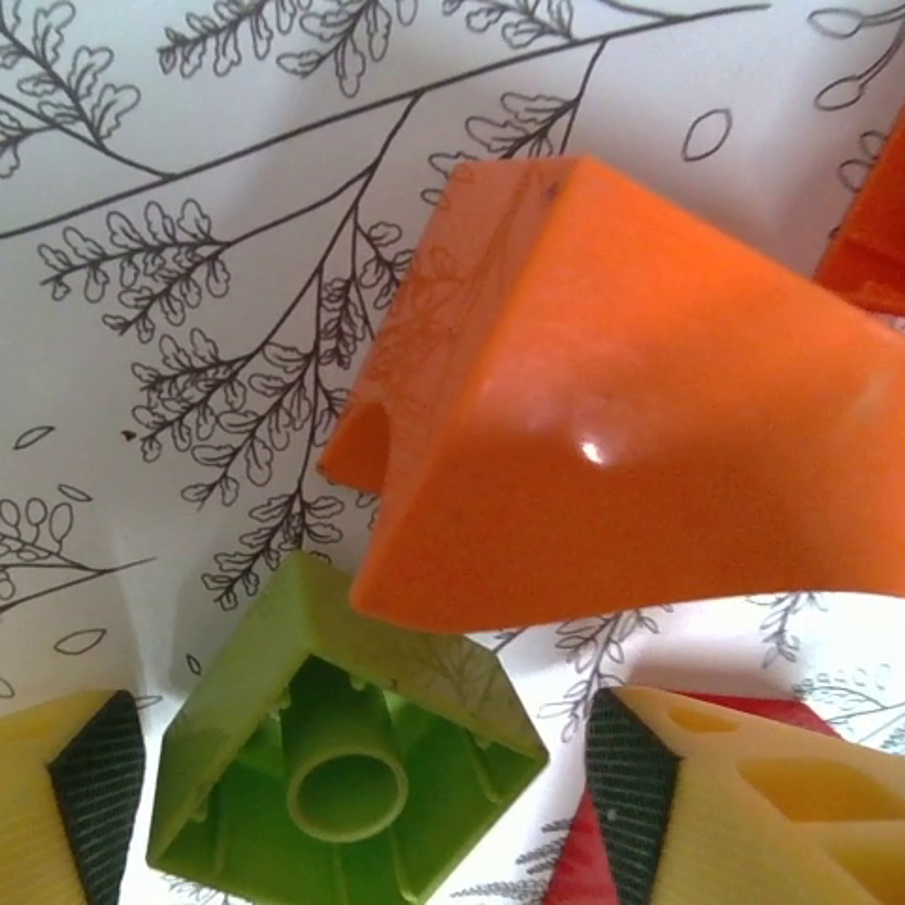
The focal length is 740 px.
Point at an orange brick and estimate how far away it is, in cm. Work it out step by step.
Pixel: (626, 415)
Edges: (620, 174), (643, 606)
Apparent size = sqrt((643 - 620)^2 + (606 - 174)^2) = 433 px
Real size: about 3.5 cm
Depth = focal length * real size / apparent size = 740 * 3.5 / 433 = 6.0 cm
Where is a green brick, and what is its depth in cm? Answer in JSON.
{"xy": [344, 745], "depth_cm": 7.6}
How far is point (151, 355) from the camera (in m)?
0.08
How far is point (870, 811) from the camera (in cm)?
6.4
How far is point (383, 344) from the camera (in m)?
0.08
